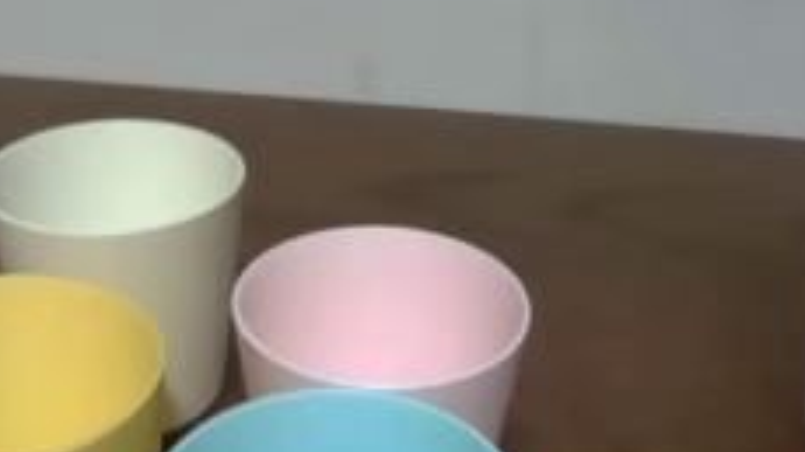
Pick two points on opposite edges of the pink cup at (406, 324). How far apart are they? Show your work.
Actual size ≈ 8.5 cm
Edges: (237, 294), (519, 344)
Size in the image = √((519 - 237)² + (344 - 294)²) = 286 px
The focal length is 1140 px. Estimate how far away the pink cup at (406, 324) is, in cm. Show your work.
Distance = focal length · actual size / size in the image = 1140 · 8.5 / 286 = 33.9 cm
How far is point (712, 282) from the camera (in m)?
0.480
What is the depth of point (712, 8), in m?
0.570
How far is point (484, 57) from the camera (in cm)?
58.8
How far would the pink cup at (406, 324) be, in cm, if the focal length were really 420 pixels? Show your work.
Distance = focal length · actual size / size in the image = 420 · 8.5 / 286 = 12.5 cm
